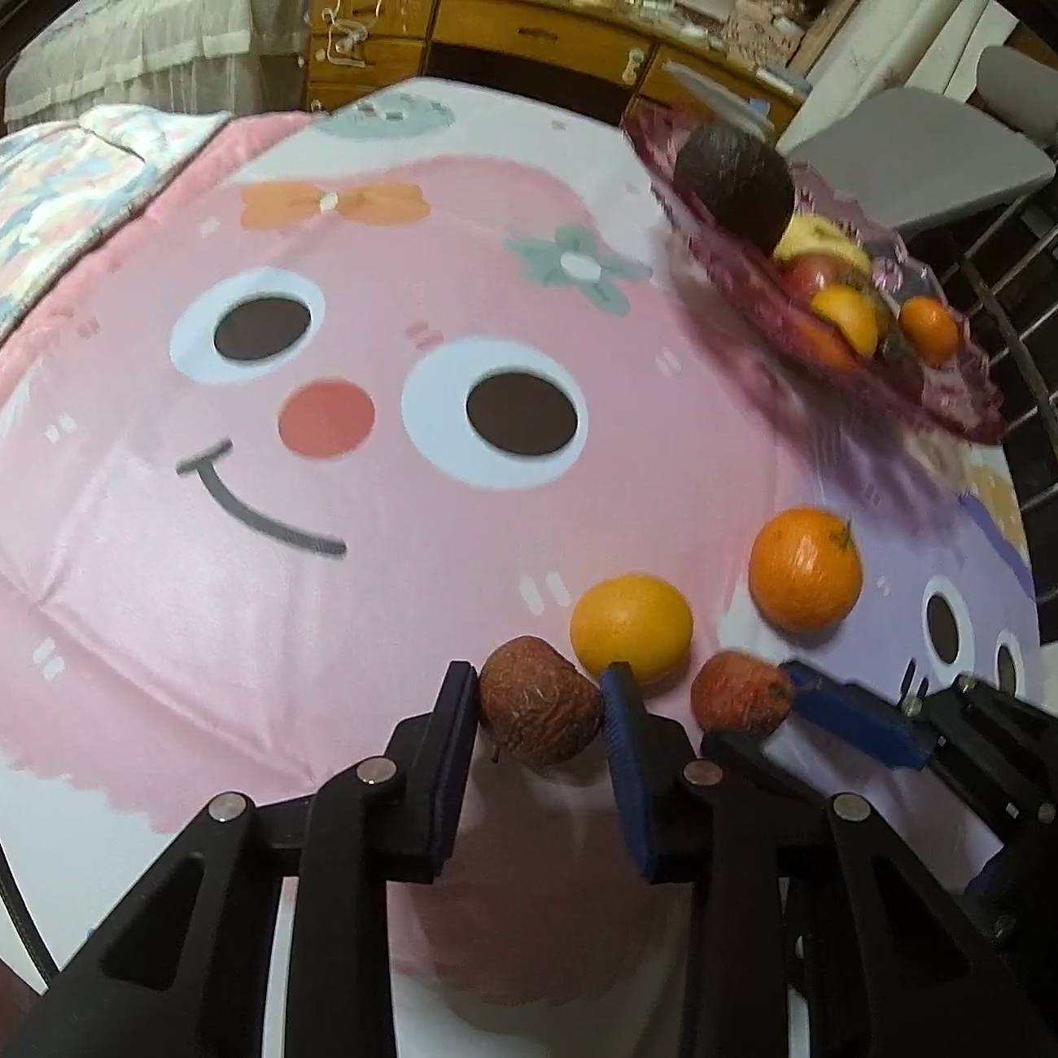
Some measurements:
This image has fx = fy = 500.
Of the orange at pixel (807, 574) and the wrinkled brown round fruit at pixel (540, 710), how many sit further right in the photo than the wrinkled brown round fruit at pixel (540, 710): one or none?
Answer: one
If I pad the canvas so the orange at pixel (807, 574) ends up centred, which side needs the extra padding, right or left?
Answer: right
